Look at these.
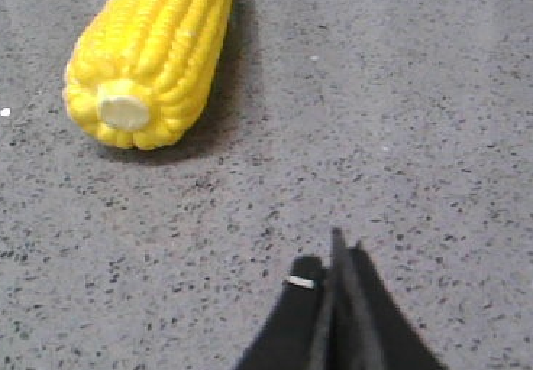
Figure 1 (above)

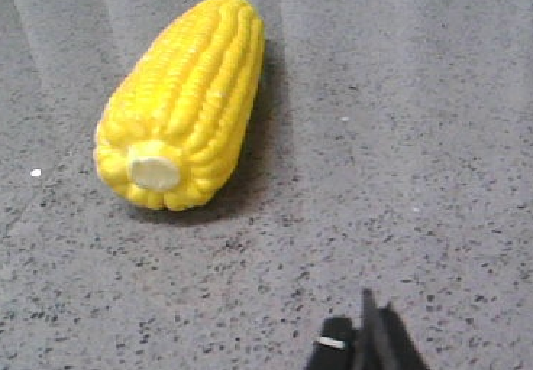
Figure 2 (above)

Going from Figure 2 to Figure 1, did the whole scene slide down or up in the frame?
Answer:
Up
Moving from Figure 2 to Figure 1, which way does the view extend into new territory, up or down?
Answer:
Down
